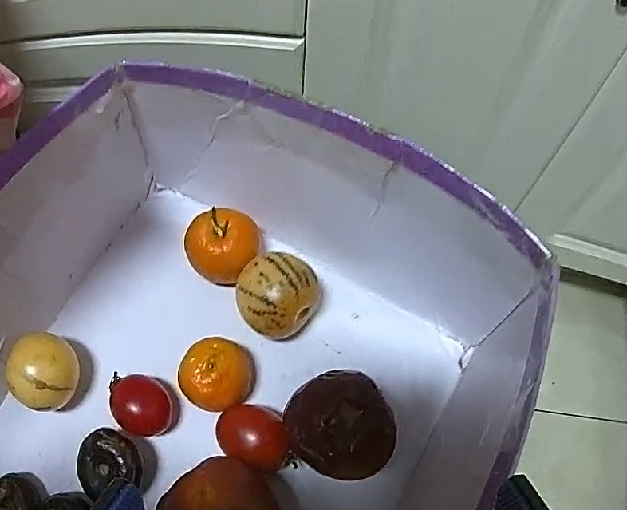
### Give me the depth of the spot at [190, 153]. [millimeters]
285

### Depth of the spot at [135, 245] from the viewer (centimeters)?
30.8

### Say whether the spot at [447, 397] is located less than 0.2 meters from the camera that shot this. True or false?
False.

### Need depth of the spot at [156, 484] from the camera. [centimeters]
24.0

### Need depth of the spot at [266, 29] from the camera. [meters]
0.438

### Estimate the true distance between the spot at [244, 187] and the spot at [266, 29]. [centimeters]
23.3

